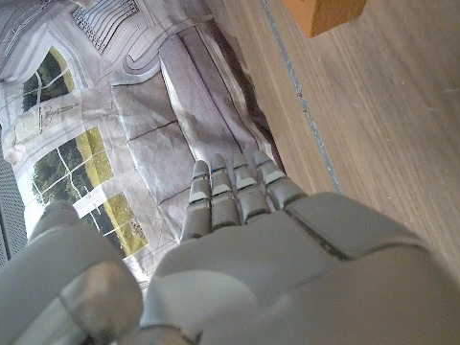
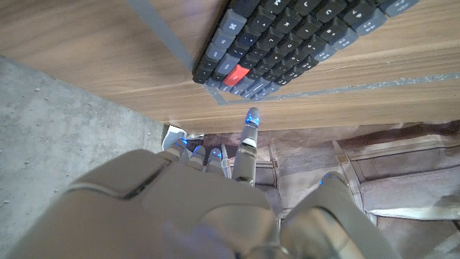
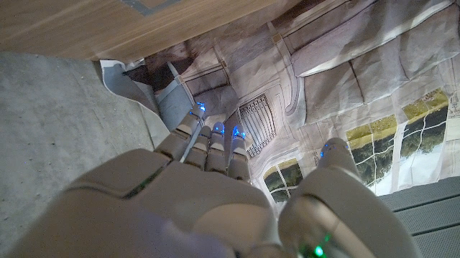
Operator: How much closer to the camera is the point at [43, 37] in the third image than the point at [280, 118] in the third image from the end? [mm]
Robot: 195 mm
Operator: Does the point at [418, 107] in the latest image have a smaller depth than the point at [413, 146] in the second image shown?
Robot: no
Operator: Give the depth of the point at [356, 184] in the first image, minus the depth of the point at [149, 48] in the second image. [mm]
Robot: 72 mm
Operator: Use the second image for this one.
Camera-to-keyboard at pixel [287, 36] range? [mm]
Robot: roughly 144 mm
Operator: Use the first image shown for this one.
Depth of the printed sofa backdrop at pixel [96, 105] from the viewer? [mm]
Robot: roughly 588 mm
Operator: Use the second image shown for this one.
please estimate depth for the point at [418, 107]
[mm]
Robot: roughly 340 mm
